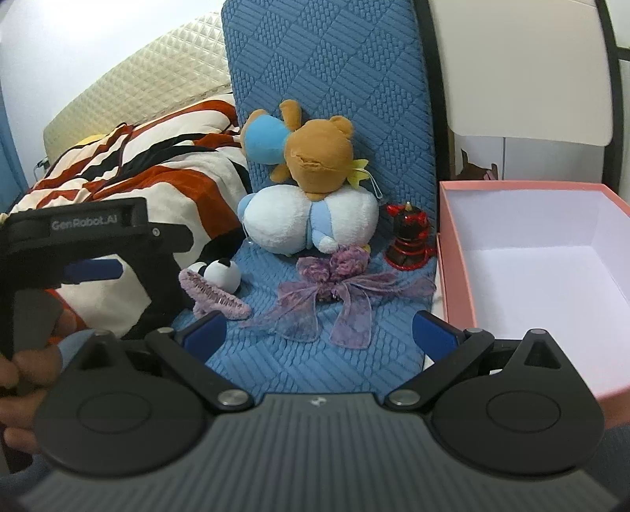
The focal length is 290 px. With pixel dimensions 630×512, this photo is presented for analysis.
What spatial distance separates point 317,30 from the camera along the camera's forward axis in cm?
39.4

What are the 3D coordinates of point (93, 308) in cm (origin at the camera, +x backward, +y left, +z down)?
(-29.3, 29.4, 8.7)

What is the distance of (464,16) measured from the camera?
10.83 inches

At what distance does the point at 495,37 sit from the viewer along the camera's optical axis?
0.895ft

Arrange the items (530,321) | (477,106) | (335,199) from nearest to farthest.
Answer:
(530,321) → (477,106) → (335,199)

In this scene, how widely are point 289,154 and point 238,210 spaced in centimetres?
17.1

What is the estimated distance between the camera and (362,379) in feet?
0.946

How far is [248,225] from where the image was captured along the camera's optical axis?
18.34 inches

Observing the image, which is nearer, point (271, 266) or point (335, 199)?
point (335, 199)

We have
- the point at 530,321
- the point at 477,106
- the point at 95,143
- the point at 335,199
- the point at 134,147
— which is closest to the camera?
the point at 530,321

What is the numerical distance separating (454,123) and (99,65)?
168.7cm

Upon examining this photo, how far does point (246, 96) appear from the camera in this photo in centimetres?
49.6

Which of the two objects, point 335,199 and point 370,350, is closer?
point 370,350

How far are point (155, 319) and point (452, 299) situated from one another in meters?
0.409

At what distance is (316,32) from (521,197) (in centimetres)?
41.8

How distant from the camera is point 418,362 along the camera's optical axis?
0.950 feet

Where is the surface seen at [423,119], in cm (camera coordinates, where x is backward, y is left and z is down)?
(-39.5, -16.0, -18.6)

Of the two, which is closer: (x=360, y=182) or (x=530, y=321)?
(x=530, y=321)

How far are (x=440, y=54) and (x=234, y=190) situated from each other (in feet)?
1.592

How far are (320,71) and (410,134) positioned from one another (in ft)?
0.598

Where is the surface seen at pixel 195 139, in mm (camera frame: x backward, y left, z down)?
(-693, 325, -273)

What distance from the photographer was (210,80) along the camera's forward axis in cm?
95.6

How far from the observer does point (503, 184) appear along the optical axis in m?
0.359
